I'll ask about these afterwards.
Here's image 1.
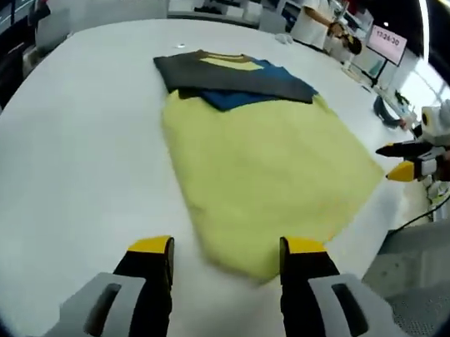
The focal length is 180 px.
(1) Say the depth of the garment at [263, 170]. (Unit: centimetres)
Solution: about 18.5 cm
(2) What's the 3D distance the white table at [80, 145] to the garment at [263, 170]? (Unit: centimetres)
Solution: about 20.7 cm
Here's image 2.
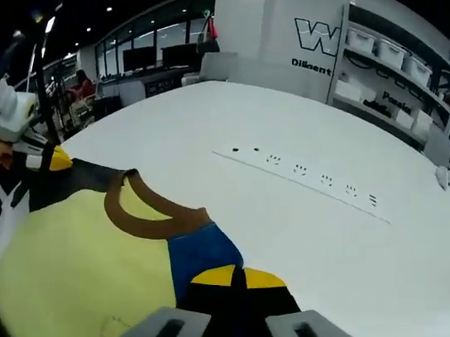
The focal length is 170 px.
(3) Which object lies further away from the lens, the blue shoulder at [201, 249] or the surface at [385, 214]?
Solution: the surface at [385, 214]
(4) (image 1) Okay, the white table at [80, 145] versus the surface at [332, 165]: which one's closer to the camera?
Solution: the white table at [80, 145]
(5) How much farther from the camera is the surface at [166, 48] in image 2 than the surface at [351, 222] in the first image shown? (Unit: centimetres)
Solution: 259.3 cm
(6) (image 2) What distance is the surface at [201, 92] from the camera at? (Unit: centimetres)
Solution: about 61.4 cm
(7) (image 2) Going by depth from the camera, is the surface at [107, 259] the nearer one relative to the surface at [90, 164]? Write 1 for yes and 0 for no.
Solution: 1
